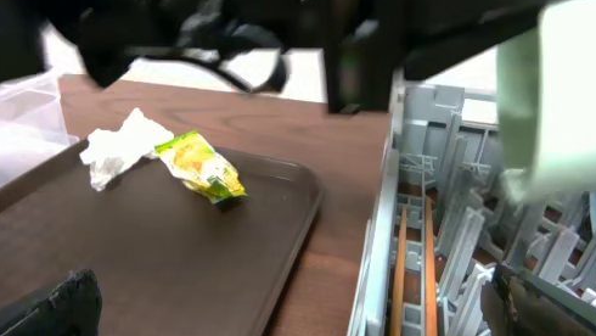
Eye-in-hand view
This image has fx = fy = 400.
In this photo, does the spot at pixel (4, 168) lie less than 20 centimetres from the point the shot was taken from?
No
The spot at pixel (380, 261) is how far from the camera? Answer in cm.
19.3
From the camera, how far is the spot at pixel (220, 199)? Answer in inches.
15.1
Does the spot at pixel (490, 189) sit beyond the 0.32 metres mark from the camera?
Yes
